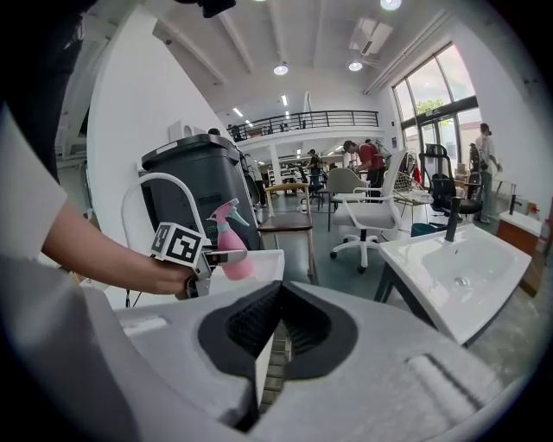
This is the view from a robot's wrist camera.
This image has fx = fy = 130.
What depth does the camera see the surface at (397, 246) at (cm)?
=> 38.1 cm
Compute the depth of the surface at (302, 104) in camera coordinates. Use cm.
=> 452.4 cm
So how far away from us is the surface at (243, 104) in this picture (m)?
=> 4.645 m
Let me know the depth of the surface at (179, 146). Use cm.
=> 47.7 cm
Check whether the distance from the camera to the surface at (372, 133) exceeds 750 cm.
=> Nope
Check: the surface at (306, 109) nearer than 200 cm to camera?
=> Nope
